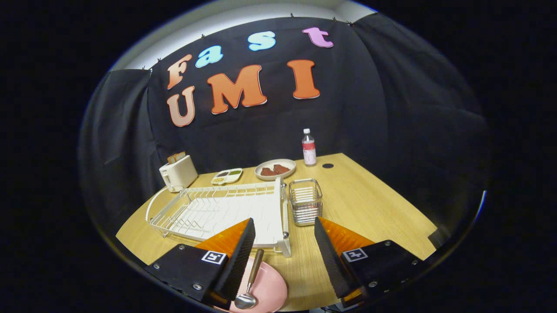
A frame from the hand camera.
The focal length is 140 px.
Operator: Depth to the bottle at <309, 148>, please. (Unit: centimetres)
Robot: Somewhere near 60.2 centimetres.
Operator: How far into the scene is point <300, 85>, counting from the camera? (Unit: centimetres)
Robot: Roughly 66.5 centimetres from the viewpoint.
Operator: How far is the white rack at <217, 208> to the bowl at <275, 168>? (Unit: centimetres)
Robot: roughly 33.0 centimetres
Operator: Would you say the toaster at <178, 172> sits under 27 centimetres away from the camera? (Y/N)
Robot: N
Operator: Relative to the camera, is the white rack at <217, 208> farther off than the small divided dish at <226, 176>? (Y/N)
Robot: N
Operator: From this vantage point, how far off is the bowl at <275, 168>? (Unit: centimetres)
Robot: 64.8 centimetres or so.
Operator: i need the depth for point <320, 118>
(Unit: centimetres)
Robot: That's 72.9 centimetres.
